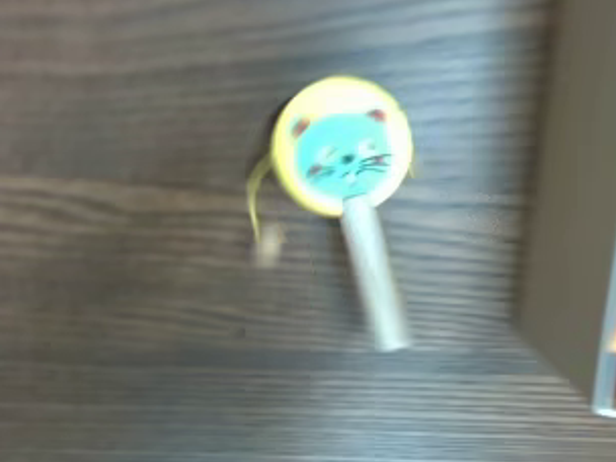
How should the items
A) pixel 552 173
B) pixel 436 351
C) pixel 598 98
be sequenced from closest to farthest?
pixel 598 98, pixel 552 173, pixel 436 351

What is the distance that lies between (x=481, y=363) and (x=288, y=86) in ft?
0.481

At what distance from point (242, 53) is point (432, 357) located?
151mm

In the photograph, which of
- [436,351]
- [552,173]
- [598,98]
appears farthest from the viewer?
[436,351]

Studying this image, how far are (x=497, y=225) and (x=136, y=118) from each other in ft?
0.510

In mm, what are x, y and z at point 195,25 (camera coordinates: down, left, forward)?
(-80, 43, 270)

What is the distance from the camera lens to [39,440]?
0.294m

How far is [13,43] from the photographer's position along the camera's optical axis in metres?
0.271

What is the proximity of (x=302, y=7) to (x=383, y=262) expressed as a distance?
0.106 m

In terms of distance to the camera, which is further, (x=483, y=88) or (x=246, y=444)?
(x=246, y=444)

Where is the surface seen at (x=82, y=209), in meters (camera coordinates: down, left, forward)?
(-0.008, 0.091, 0.280)

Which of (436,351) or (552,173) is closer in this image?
(552,173)

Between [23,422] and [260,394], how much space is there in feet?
0.337

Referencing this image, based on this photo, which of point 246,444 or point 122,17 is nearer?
point 122,17

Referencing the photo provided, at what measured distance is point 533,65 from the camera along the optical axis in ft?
0.889

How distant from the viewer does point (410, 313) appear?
28.6cm

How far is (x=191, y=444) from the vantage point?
29.4 cm

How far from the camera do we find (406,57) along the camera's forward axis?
0.271 metres

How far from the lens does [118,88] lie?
0.897 ft

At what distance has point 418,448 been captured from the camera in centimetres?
29.5

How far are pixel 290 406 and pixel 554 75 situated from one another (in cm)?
18.2

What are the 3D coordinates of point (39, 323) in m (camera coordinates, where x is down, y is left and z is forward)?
(0.039, 0.112, 0.287)

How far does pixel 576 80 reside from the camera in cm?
24.4
